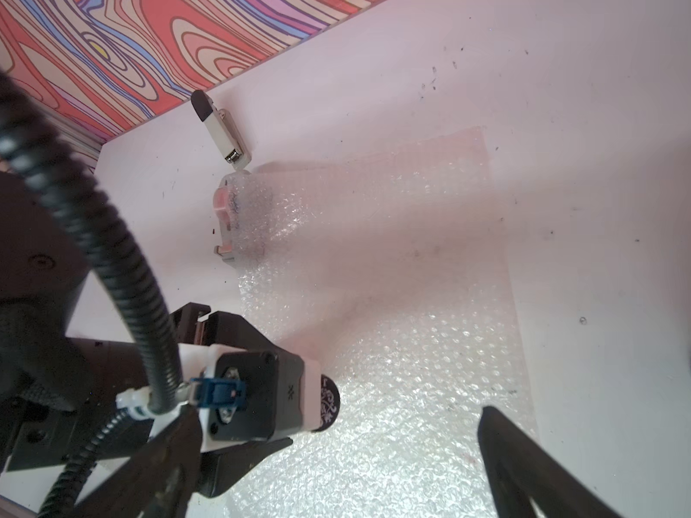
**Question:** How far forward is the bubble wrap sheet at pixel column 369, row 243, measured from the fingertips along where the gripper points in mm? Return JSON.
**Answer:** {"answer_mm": 245}

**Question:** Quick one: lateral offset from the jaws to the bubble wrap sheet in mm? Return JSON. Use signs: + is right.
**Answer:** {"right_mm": 25}

